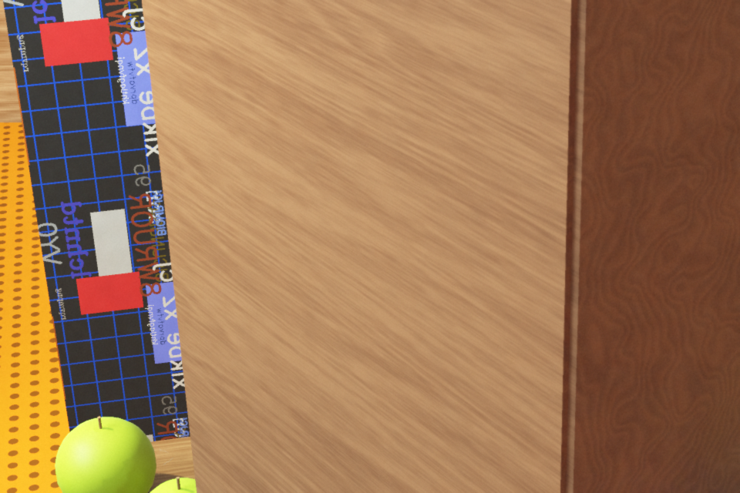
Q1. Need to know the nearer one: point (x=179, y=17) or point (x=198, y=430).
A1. point (x=179, y=17)

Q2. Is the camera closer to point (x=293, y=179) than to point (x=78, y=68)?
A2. yes

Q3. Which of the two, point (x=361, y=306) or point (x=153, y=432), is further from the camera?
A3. point (x=153, y=432)

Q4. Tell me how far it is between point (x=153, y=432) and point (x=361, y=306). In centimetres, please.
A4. 83.3

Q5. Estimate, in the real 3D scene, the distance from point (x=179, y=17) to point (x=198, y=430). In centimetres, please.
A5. 30.9

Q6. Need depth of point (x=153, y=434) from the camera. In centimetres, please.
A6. 165.3

